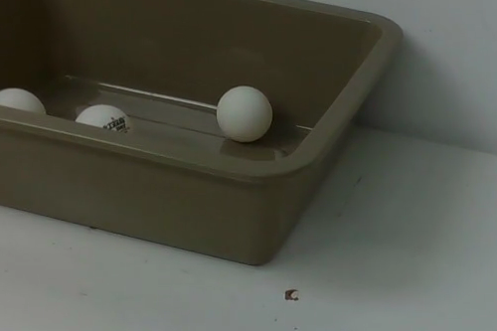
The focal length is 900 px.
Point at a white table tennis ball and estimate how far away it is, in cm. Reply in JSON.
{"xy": [245, 113], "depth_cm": 63.9}
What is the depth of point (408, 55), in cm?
65.8
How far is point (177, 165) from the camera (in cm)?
47.6
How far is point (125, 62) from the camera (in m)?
0.705
